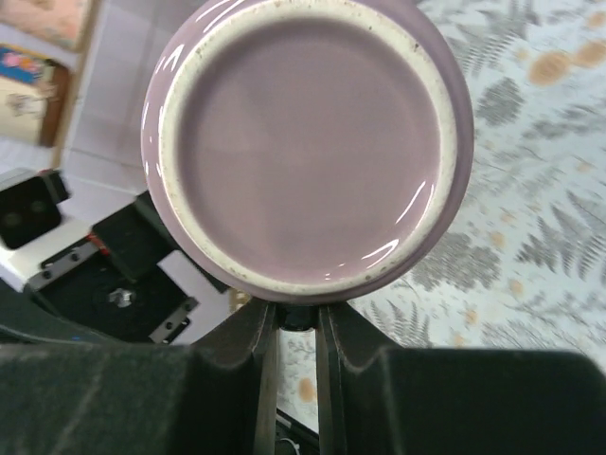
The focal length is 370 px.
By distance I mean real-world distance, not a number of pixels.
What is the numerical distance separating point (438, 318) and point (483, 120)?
0.851ft

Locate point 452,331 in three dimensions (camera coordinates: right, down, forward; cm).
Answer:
(18.3, 12.2, 45.5)

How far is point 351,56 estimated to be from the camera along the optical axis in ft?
0.26

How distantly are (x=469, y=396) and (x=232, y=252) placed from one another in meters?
0.07

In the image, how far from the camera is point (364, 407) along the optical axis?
47mm

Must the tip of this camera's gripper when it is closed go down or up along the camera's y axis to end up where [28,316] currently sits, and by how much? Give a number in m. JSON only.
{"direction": "down", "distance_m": 0.027}

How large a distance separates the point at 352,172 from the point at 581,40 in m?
0.47

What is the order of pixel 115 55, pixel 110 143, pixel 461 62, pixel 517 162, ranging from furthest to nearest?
pixel 110 143 → pixel 115 55 → pixel 461 62 → pixel 517 162

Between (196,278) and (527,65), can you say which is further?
(196,278)

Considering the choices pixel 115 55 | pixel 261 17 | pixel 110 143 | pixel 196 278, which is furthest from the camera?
pixel 196 278

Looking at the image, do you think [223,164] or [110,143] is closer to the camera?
[223,164]

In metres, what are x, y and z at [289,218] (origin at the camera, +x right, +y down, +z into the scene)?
(-0.004, -0.003, 0.094)

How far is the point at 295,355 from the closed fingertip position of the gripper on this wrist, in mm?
560

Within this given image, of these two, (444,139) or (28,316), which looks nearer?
(444,139)

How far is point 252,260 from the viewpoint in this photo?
0.10 m

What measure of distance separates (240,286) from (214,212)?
0.072 feet

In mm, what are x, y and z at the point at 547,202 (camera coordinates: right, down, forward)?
(264, -32, 398)

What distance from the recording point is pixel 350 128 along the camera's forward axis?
0.09 metres

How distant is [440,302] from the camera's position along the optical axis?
0.47 meters

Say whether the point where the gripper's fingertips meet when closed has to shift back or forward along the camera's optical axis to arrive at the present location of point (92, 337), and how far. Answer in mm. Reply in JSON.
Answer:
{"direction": "forward", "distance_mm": 44}

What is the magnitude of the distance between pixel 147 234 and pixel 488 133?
41.5 cm

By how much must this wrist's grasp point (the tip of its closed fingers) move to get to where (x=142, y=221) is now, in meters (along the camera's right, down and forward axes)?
(-0.119, -0.027, 0.129)

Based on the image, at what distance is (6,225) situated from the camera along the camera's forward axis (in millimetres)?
235

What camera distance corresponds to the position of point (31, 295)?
9.10 inches

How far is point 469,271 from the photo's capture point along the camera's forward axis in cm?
45.2

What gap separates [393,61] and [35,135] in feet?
1.85

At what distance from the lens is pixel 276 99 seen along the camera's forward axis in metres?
0.08
